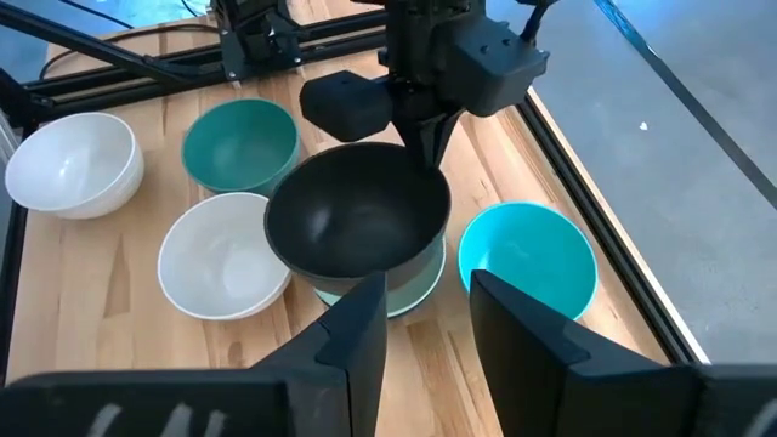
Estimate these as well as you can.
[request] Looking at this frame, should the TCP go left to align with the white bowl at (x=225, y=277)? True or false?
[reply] True
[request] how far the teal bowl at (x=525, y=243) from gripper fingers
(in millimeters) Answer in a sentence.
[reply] Right now, the teal bowl at (x=525, y=243) is 408 millimeters from the gripper tips.
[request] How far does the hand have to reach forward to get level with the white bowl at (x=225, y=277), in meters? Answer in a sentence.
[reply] The white bowl at (x=225, y=277) lies ahead of the gripper tips, along the gripper axis, by 0.338 meters.
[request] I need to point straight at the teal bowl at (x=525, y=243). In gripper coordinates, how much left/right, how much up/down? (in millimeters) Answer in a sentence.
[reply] The alignment correction needed for the teal bowl at (x=525, y=243) in the end effector's frame is 149 millimeters right and 143 millimeters down.
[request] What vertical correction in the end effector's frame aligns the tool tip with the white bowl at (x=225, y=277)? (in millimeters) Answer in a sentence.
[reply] For the arm to point straight at the white bowl at (x=225, y=277), its up/down shift in the gripper's own frame is 183 millimeters down.
